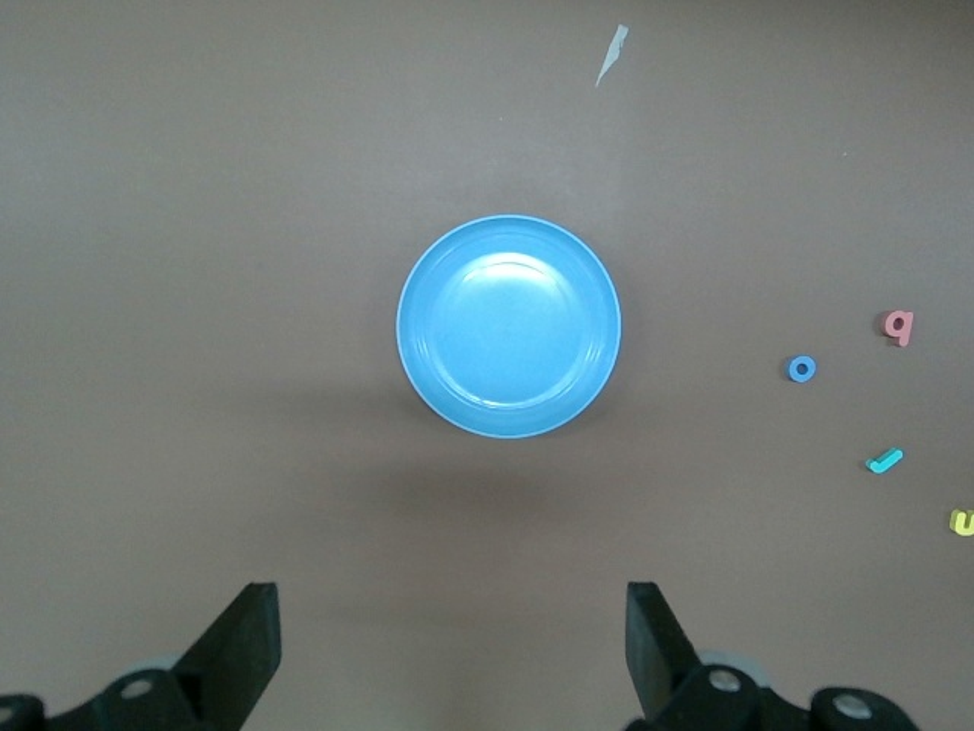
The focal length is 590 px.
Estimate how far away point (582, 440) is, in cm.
56.3
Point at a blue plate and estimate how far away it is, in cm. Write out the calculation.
Location: (509, 323)
Opposite edges: (397, 326), (620, 326)
Size in pixels = 620 − 397 = 223 px
Physical size ≈ 19.7 cm
Depth = focal length × physical size ÷ size in pixels = 590 × 19.7 ÷ 223 = 52.1 cm
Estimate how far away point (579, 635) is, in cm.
59.2
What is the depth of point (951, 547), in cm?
58.7
